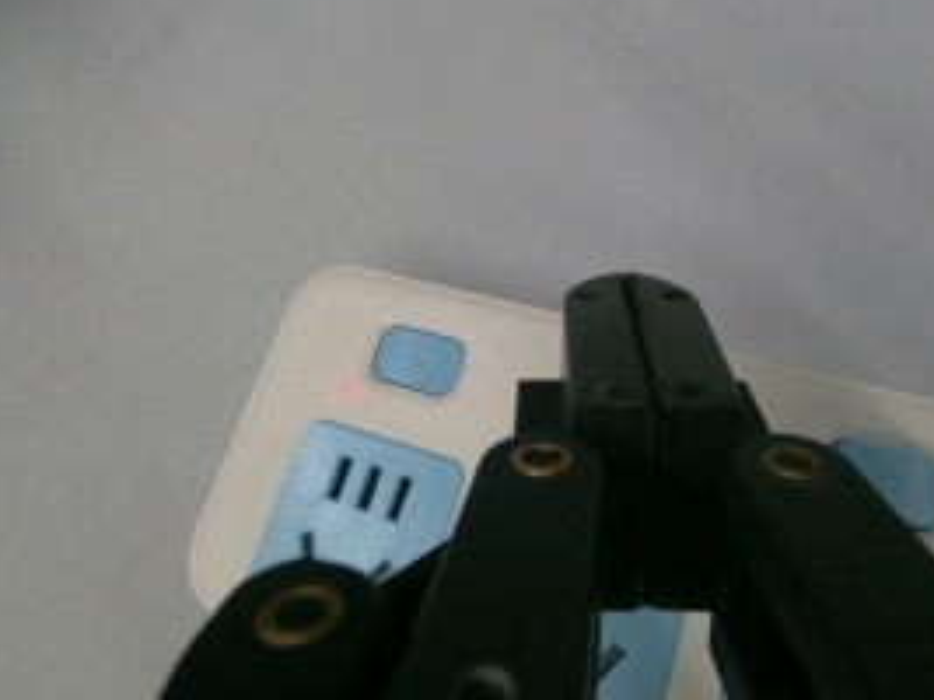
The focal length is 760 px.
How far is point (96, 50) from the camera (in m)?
0.24
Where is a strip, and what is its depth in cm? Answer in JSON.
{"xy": [313, 386], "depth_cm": 14.9}
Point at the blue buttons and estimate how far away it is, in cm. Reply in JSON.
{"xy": [421, 355], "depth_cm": 14.6}
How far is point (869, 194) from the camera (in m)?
0.17
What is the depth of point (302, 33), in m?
0.22
